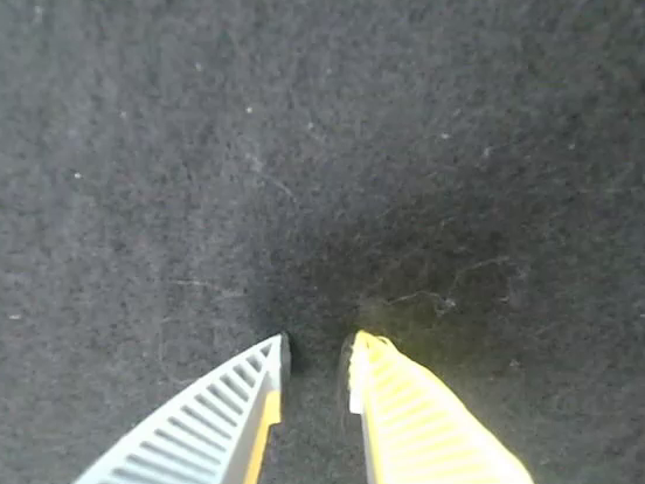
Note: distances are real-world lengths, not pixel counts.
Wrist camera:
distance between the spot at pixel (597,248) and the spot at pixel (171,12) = 10.6 centimetres.
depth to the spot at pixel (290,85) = 11.0 centimetres.
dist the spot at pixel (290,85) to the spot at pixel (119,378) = 9.4 centimetres.
